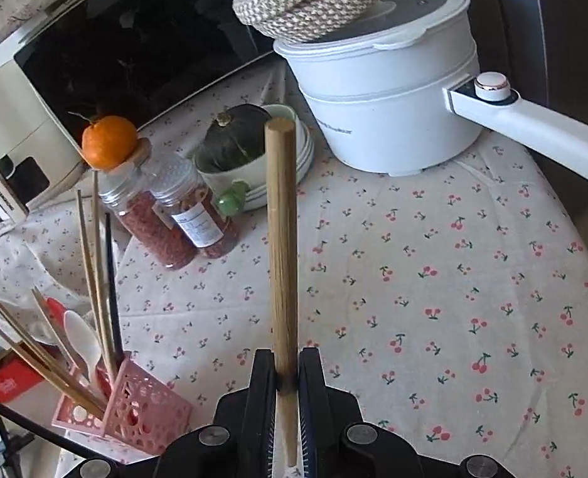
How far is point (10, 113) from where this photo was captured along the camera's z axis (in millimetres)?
535

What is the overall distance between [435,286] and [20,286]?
75.9 centimetres

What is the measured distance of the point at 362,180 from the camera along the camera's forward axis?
470 millimetres

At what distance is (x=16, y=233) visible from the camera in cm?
62.7

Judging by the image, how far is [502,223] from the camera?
346 mm

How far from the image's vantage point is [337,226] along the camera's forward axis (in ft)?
1.424

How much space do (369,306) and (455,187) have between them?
17.2 centimetres

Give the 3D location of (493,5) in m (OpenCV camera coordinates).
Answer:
(0.268, -0.320, 0.402)

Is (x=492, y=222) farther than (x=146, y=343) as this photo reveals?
No

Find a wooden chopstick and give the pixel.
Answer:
[280, 260]

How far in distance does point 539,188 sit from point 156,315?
0.468 m

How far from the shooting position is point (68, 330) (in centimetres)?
28.4

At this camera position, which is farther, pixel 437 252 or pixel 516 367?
pixel 437 252

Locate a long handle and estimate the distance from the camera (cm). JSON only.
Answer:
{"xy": [560, 137], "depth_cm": 25.4}

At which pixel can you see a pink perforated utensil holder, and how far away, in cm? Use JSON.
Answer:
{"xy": [142, 411], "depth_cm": 28.3}

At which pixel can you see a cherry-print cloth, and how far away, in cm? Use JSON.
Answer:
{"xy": [443, 323], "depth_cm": 30.6}

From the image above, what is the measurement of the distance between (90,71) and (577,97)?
733 millimetres

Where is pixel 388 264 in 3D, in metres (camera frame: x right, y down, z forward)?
(0.092, 0.024, 0.372)

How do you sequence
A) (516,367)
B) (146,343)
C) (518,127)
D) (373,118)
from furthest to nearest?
(146,343), (373,118), (518,127), (516,367)

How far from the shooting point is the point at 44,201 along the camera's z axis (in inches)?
24.80

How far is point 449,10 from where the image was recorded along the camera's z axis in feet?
1.017
